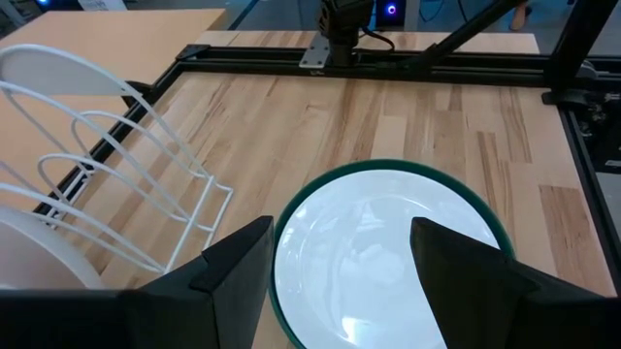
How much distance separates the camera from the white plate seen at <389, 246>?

35.9 centimetres.

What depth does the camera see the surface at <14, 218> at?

25.8 centimetres.

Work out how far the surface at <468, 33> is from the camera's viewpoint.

49.5 centimetres.

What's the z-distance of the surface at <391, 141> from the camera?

49.1 centimetres.

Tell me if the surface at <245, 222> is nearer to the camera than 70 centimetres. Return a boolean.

True

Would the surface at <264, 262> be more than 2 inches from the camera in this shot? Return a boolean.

True

